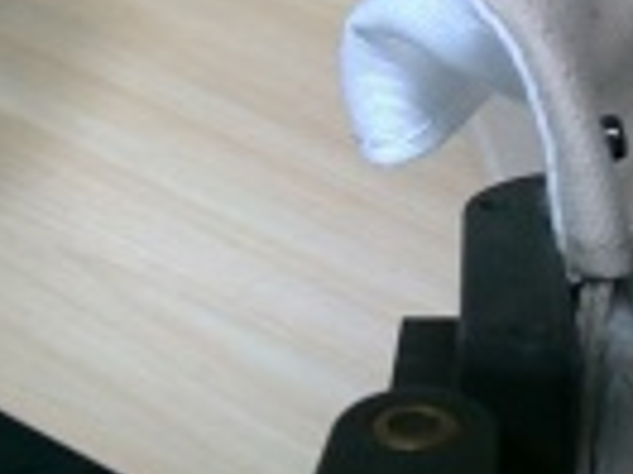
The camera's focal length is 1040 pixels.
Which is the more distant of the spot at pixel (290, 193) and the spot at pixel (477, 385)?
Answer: The spot at pixel (290, 193)
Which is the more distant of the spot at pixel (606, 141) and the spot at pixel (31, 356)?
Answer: The spot at pixel (31, 356)
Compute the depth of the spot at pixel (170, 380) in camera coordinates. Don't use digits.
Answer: Sixteen inches
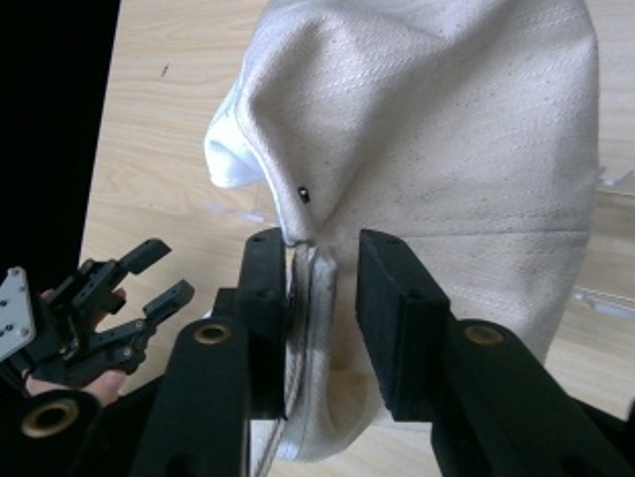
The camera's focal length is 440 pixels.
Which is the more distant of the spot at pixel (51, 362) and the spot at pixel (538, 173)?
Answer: The spot at pixel (51, 362)
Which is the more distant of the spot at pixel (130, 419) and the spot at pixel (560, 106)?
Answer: The spot at pixel (560, 106)
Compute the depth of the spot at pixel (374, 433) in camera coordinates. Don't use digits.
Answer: Thirteen inches
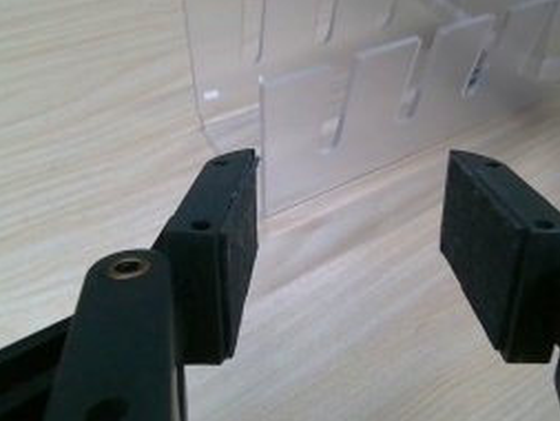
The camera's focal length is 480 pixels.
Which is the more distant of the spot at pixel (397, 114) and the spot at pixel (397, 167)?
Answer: The spot at pixel (397, 167)
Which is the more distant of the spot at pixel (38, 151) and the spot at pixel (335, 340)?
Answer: The spot at pixel (38, 151)
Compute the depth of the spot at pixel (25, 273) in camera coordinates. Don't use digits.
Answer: Seven inches
